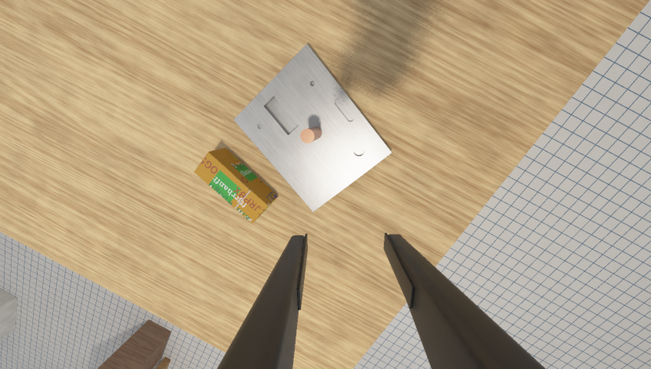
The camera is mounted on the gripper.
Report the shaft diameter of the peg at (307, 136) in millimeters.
about 19 mm

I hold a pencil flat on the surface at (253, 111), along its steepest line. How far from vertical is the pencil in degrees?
about 90°

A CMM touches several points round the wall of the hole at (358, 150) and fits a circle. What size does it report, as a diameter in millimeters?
about 17 mm

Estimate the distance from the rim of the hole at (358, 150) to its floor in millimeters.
about 7 mm

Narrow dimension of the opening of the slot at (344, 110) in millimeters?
about 11 mm

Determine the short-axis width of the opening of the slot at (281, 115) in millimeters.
about 23 mm

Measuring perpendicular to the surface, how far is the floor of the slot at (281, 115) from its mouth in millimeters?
about 10 mm

